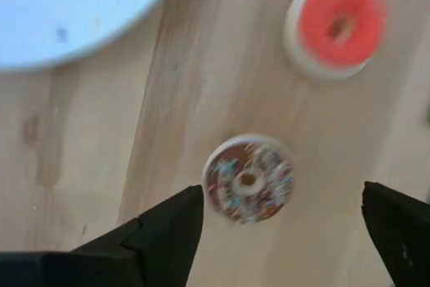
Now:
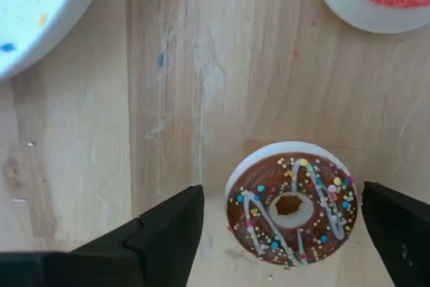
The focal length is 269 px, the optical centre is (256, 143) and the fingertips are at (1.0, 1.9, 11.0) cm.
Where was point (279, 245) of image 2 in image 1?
[239, 201]
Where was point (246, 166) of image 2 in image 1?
[223, 148]
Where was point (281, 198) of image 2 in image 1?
[243, 174]
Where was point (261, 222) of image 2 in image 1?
[228, 186]
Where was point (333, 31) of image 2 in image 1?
[292, 74]
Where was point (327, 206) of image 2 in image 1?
[274, 180]
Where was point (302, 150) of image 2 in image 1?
[264, 139]
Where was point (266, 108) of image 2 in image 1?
[243, 110]
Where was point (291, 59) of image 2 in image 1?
[265, 83]
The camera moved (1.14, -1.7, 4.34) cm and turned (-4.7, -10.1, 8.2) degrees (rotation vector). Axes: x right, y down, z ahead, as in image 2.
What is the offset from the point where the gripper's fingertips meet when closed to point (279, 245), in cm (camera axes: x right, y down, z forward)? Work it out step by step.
Same point in image 1: (239, 201)
Lens distortion: small
Without the rotation = (239, 201) rotated by (4.7, 10.1, -8.2) degrees = (293, 177)
Parallax in y = 177 − 245 = -68 px
Pixels from centre = 177 − 143 = 34 px
Depth = (focal length × move down − pixels from centre × move ahead) / parallax = (269 × (-1.7) − 34 × 4.34) / (-68) = (-457.3 − 147.56) / (-68) = -604.86 / (-68) = 8.9 cm
Right of the camera = (x − centre x) × depth / focal length = (279 − 256) × 8.9 / 269 = 0.8 cm
Down from the camera = (y − centre y) × depth / focal length = (245 − 143) × 8.9 / 269 = 3.4 cm
Offset = (right, down, depth) − fingertips = (0.8, 3.4, 8.9) − (1.0, 1.9, 11.0) = (-0.2, 1.5, -2.1) cm
Between the fingers? yes
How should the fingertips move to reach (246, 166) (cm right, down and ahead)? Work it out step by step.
Same point in image 1: (223, 148)
Lens distortion: small
Without the rotation = (223, 148) rotated by (4.7, 10.1, -8.2) degrees = (270, 127)
Parallax in y = 127 − 166 = -39 px
Pixels from centre = 127 − 143 = -16 px
Depth = (focal length × move down − pixels from centre × move ahead) / parallax = (269 × (-1.7) − (-16) × 4.34) / (-39) = (-457.3 − (-69.44)) / (-39) = -387.86 / (-39) = 9.9 cm
Right of the camera = (x − centre x) × depth / focal length = (246 − 256) × 9.9 / 269 = -0.4 cm
Down from the camera = (y − centre y) × depth / focal length = (166 − 143) × 9.9 / 269 = 0.8 cm
Offset = (right, down, depth) − fingertips = (-0.4, 0.8, 9.9) − (1.0, 1.9, 11.0) = (-1.4, -1.1, -1.1) cm
Between the fingers? maybe
